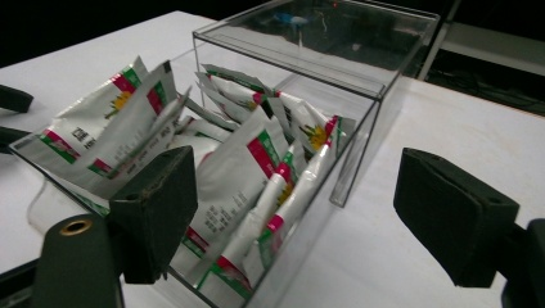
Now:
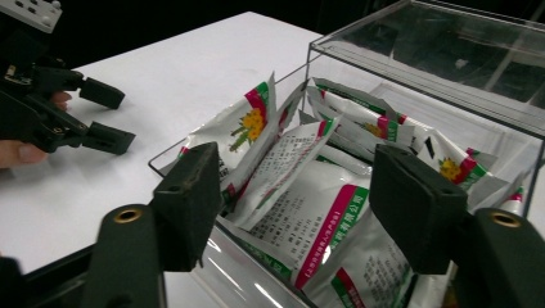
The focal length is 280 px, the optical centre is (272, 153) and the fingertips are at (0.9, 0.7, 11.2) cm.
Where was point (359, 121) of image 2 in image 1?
[242, 100]
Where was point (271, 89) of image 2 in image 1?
[140, 72]
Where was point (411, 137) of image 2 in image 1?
[285, 110]
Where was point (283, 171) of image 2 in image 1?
[150, 146]
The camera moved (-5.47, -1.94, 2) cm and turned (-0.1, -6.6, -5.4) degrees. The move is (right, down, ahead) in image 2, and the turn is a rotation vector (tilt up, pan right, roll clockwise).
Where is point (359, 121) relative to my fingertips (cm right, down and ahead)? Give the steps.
Same point in image 1: (242, 100)
Lens distortion: small
Corrected for the turn = (242, 100) rotated by (0.1, 6.6, 5.4) degrees = (279, 99)
Parallax in x = 279 − 359 = -80 px
Pixels from centre = 279 − 272 = 7 px
Depth = (focal length × move right − pixels from centre × move ahead) ÷ parallax = (280 × (-5.47) − 7 × 2) ÷ (-80) = (-1531.6 − 14) ÷ (-80) = -1545.6 ÷ (-80) = 19.3 cm
Right of the camera = (x − centre x) × depth ÷ focal length = (359 − 272) × 19.3 ÷ 280 = 6.0 cm
Down from the camera = (y − centre y) × depth ÷ focal length = (121 − 153) × 19.3 ÷ 280 = -2.2 cm
From the fingertips = (right, down, depth) − fingertips = (6.0, -2.2, 19.3) − (0.9, 0.7, 11.2) = (5.1, -2.9, 8.1) cm
Would closing now pinch that exact spot? no
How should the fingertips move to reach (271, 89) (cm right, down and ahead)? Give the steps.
Same point in image 1: (140, 72)
Lens distortion: small
Corrected for the turn = (140, 72) rotated by (0.1, 6.6, 5.4) degrees = (185, 65)
Parallax in x = 185 − 271 = -86 px
Pixels from centre = 185 − 272 = -87 px
Depth = (focal length × move right − pixels from centre × move ahead) ÷ parallax = (280 × (-5.47) − (-87) × 2) ÷ (-86) = (-1531.6 − (-174)) ÷ (-86) = -1357.6 ÷ (-86) = 15.8 cm
Right of the camera = (x − centre x) × depth ÷ focal length = (271 − 272) × 15.8 ÷ 280 = -0.1 cm
Down from the camera = (y − centre y) × depth ÷ focal length = (89 − 153) × 15.8 ÷ 280 = -3.6 cm
From the fingertips = (right, down, depth) − fingertips = (-0.1, -3.6, 15.8) − (0.9, 0.7, 11.2) = (-1.0, -4.3, 4.6) cm
Would closing now pinch that exact spot? no
